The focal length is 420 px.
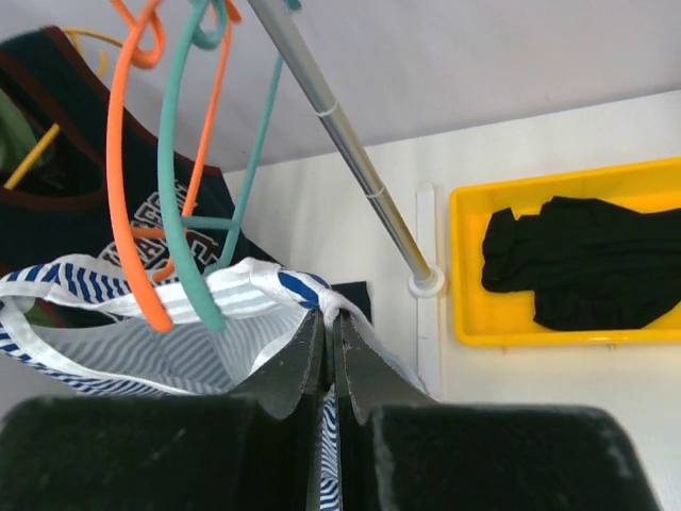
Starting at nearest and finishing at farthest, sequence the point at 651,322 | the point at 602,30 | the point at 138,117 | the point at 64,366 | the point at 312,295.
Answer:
the point at 312,295 < the point at 64,366 < the point at 651,322 < the point at 602,30 < the point at 138,117

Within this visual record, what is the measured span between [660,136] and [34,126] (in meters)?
0.860

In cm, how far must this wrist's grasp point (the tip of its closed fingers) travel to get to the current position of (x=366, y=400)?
7.7

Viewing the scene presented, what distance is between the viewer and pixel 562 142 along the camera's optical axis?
685 millimetres

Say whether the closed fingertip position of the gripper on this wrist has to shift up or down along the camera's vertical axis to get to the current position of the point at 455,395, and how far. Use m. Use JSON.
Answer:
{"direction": "down", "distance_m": 0.162}

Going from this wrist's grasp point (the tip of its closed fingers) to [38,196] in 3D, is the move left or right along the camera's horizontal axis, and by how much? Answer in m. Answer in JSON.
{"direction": "left", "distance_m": 0.328}

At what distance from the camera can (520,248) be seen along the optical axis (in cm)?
59.5

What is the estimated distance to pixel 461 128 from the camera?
0.782m

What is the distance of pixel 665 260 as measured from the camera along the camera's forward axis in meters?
0.513

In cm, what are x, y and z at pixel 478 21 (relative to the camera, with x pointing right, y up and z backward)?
(20.2, 34.8, -60.5)

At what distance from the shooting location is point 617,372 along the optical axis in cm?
50.3

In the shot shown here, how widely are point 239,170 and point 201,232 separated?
346 mm

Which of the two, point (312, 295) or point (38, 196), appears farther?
point (38, 196)

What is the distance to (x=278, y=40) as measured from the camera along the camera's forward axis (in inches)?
11.49

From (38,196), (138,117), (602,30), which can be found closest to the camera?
(38,196)

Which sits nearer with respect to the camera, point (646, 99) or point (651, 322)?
point (651, 322)

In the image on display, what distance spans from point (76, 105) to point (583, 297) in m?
0.676

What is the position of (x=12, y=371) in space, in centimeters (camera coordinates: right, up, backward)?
(-60.0, -20.4, -75.3)

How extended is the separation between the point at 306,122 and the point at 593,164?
50.5 centimetres

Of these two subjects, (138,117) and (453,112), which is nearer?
(453,112)

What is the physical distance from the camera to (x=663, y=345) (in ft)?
1.636

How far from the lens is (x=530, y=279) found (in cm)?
57.6

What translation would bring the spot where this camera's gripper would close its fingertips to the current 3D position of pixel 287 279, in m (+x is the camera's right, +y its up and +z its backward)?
(-0.016, 0.012, -0.009)

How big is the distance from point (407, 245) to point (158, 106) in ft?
1.971

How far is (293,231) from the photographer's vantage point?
795mm

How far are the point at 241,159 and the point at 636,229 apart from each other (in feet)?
2.447

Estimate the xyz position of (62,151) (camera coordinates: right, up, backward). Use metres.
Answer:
(-0.333, 0.128, -0.493)
